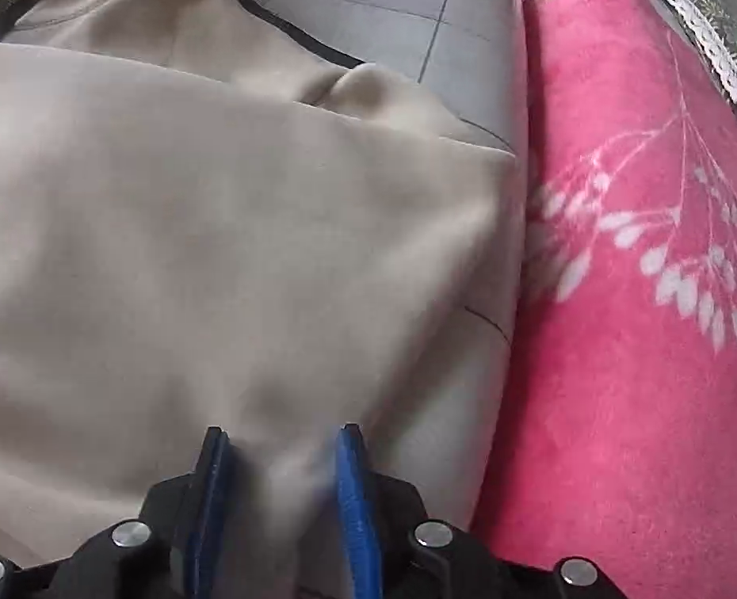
What distance is the pink blanket @ (666, 310) from the camera at? Use cm. Answer: 17.3
Next, the distance between the pink blanket @ (666, 310) and pixel (57, 146). Use cm. Answer: 23.4
distance camera pixel (503, 543)
Use cm. Answer: 13.9
Depth to pixel (57, 146), please. Use cm. Answer: 13.2
nearer the camera? pixel (0, 82) or pixel (262, 374) Answer: pixel (262, 374)
Is the distance from the camera to pixel (425, 162) greater than the distance to pixel (356, 275)? Return a boolean. Answer: true
